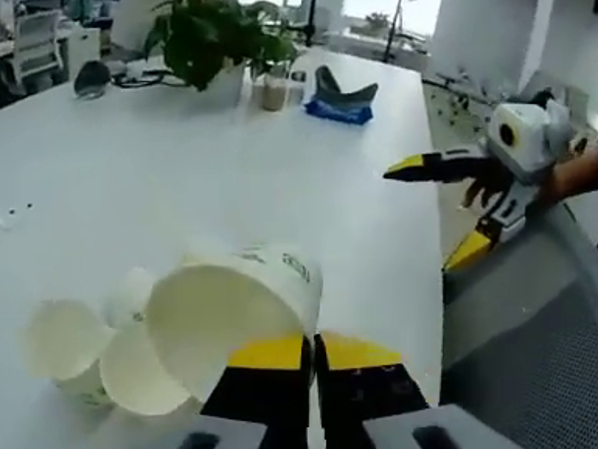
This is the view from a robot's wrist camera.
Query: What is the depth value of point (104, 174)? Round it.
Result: 50 cm
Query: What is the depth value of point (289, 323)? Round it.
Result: 11 cm
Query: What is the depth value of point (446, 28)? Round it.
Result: 399 cm
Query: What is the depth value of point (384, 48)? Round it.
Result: 306 cm
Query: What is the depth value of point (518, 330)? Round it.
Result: 28 cm
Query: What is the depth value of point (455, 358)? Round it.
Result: 34 cm
